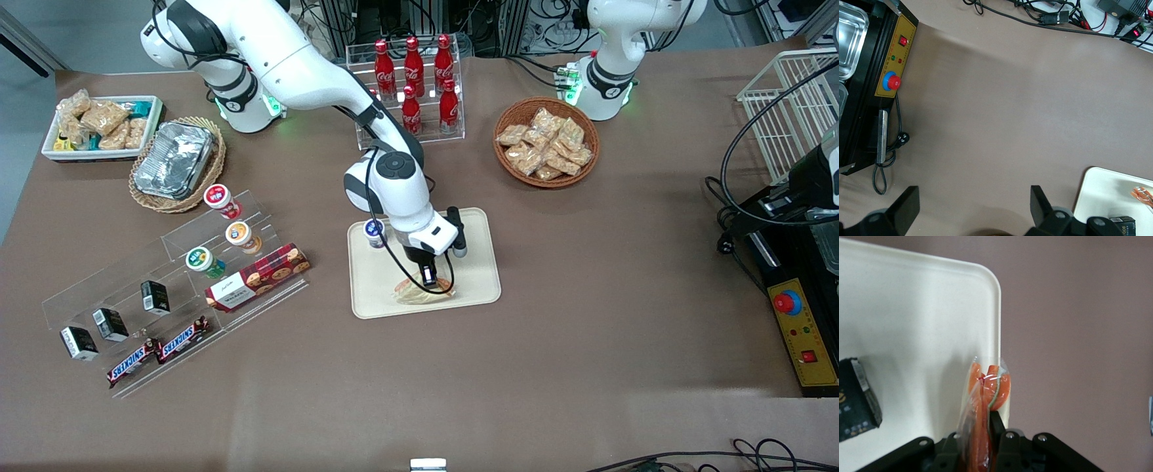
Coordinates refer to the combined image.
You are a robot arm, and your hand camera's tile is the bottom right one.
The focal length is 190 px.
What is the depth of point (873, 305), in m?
0.204
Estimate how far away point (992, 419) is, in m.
0.131
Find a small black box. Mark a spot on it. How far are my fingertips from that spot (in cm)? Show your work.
Where the fingertips would meet: pixel (986, 419), depth: about 15.5 cm
Small black box: pixel (857, 400), depth: about 17.5 cm
Ahead = object depth - fingertip depth = 17.5 - 15.5 = 2.0 cm
Right of the fingertips: about -12.2 cm
Down from the fingertips: about -1.0 cm
Total distance = sqrt(ahead^2 + right^2 + down^2) = sqrt(2.0^2 + (-12.2)^2 + (-1.0)^2) = 12.4 cm
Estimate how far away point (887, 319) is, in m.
0.210
